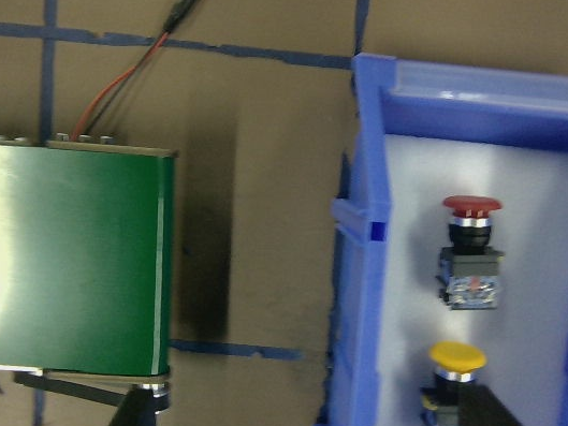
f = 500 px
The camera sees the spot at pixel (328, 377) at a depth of 413 mm.
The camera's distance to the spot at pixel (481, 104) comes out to 344 mm.
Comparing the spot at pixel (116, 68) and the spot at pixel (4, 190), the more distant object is the spot at pixel (116, 68).
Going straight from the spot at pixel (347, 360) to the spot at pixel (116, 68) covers 276 mm.
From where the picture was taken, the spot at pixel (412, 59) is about 384 mm away.
